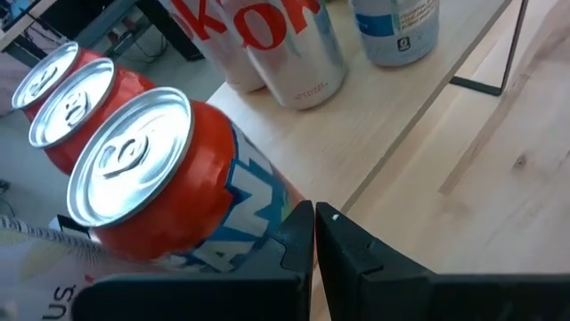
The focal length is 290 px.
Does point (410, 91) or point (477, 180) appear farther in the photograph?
point (477, 180)

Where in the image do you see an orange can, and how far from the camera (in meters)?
(240,241), 0.107 meters

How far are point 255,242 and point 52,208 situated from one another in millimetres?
2631

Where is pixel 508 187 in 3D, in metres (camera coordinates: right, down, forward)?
(0.216, 0.024, 0.280)

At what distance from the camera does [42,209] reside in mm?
2133

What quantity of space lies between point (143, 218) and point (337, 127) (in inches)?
6.41

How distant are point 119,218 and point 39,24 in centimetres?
300.6

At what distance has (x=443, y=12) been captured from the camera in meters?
0.23

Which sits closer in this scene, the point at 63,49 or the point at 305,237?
the point at 305,237

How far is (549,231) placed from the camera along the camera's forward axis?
25.0cm

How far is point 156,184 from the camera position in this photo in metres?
0.08

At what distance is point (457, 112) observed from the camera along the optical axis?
338mm

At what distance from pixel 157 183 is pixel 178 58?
8.522 ft

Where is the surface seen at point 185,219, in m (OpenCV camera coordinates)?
(-0.031, 0.017, 0.088)

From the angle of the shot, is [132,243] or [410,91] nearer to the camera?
[132,243]

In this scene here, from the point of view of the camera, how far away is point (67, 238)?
0.12 meters

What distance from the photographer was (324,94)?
8.81 inches

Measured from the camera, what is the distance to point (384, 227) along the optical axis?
1.015 ft
